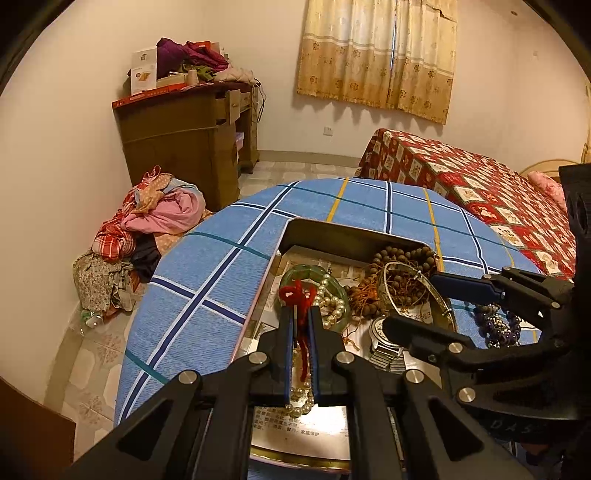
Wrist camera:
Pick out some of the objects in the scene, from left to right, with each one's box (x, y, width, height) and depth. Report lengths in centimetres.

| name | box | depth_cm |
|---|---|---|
| wooden desk | [114, 82, 145, 129] | 88.0 |
| bed | [115, 178, 422, 301] | 16.9 |
| pink cloth | [122, 188, 83, 47] | 91.7 |
| metal tin tray | [232, 218, 225, 255] | 10.9 |
| green jade bangle | [280, 264, 71, 69] | 17.9 |
| pearl necklace | [285, 346, 30, 72] | 13.0 |
| pearl necklace | [312, 268, 33, 61] | 16.8 |

